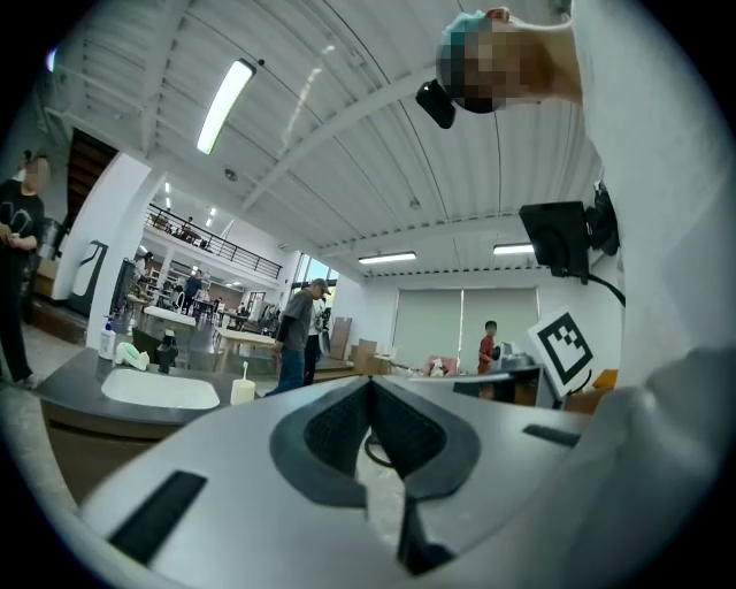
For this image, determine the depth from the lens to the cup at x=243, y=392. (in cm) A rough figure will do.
Roughly 48 cm
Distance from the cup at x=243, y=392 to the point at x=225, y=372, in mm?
Roughly 2665 mm
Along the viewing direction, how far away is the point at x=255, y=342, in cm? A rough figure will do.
Roughly 209 cm
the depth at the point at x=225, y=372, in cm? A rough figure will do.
Roughly 218 cm
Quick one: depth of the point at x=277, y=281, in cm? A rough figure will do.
Roughly 522 cm
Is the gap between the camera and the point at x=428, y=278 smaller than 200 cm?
No
